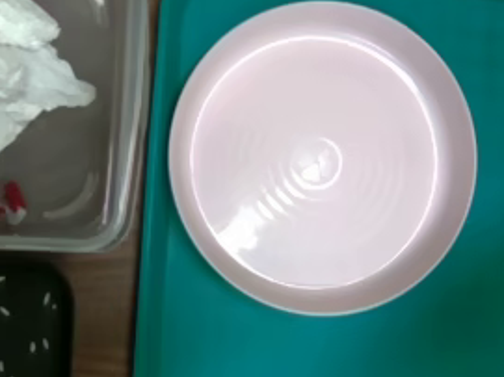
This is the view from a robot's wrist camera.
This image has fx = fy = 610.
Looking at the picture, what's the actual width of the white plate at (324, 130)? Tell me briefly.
It measures about 0.187 metres.
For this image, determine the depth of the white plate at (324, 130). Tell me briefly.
It's about 0.377 metres away.
